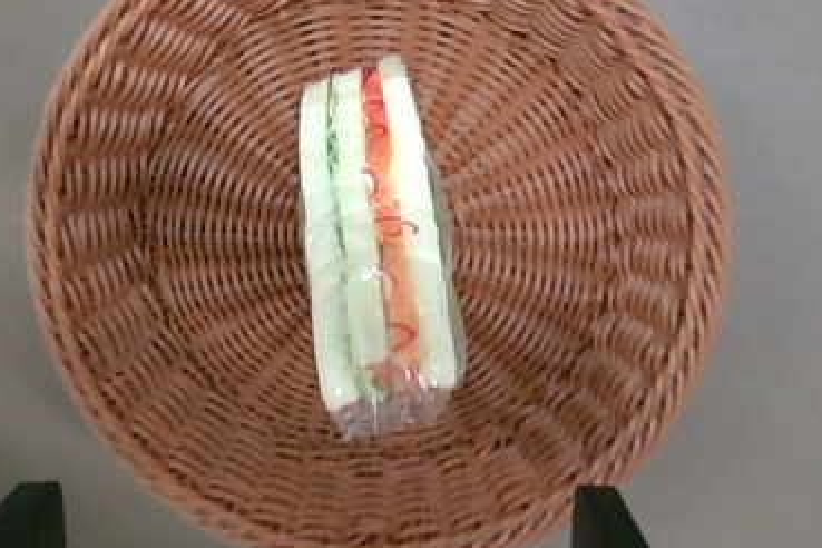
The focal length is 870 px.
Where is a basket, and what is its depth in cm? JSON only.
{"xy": [161, 344], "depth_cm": 40.8}
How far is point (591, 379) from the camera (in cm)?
39.4
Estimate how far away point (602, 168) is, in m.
0.39
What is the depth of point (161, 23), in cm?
35.8
